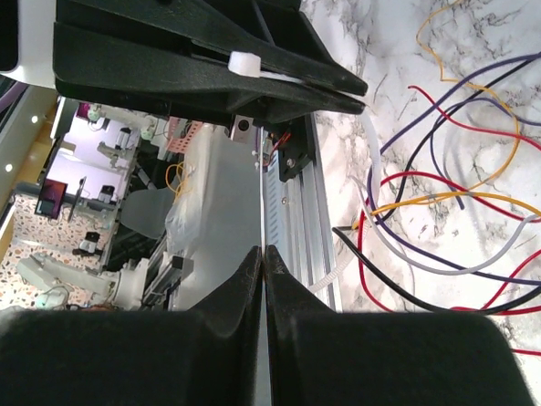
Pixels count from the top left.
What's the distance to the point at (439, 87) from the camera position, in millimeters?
~300 millimetres
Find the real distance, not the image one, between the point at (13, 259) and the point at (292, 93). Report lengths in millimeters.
~4428 millimetres
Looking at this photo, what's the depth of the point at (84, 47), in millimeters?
~134 millimetres
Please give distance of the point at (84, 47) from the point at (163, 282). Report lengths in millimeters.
~814 millimetres
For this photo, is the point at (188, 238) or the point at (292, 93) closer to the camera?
the point at (292, 93)
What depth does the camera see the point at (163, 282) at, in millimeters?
~882 millimetres
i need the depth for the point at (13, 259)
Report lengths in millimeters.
~3617 millimetres
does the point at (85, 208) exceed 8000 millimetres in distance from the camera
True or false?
false
